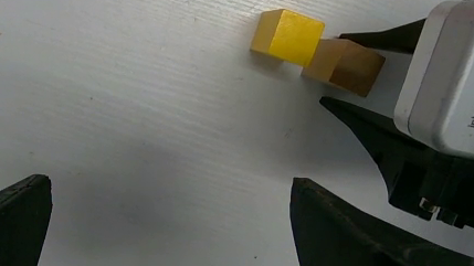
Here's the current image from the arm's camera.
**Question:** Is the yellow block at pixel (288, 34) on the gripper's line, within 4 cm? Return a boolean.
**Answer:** false

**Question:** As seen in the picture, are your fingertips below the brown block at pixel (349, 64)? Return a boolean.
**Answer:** true

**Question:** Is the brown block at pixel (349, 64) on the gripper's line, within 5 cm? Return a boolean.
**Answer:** false

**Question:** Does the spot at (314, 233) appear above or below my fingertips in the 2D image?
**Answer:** below

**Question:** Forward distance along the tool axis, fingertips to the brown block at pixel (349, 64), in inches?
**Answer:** 3.8 in

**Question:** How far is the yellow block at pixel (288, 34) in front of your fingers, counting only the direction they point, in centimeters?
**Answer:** 10.5 cm

